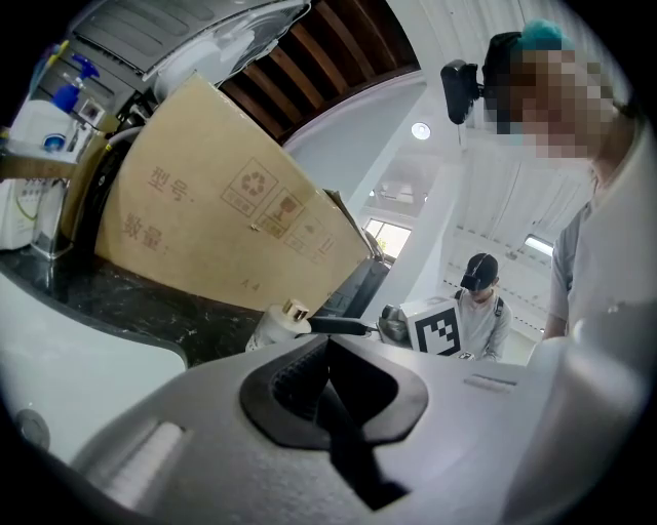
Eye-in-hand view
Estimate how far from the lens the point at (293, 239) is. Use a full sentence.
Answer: The camera sees the point at (293, 239) at a depth of 27.3 centimetres.
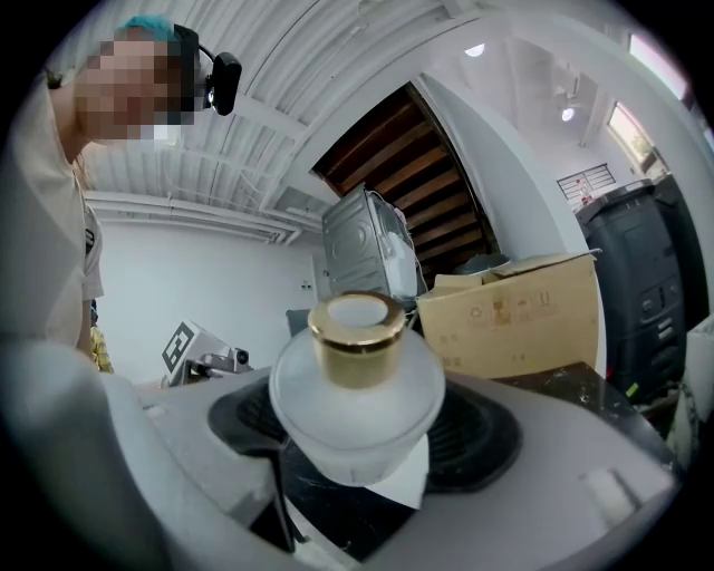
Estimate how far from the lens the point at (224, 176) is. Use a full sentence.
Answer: The camera sees the point at (224, 176) at a depth of 149.4 centimetres.
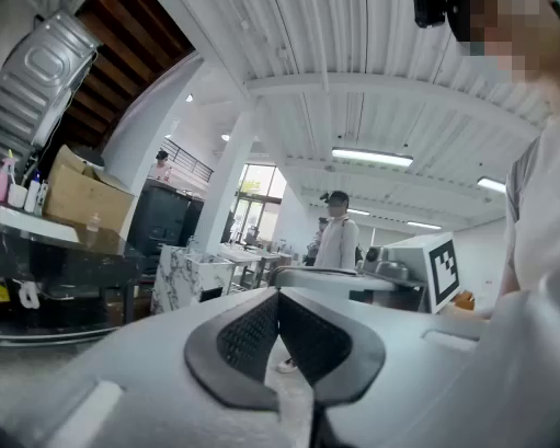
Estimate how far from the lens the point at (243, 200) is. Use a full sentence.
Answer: The camera sees the point at (243, 200) at a depth of 450.0 centimetres.
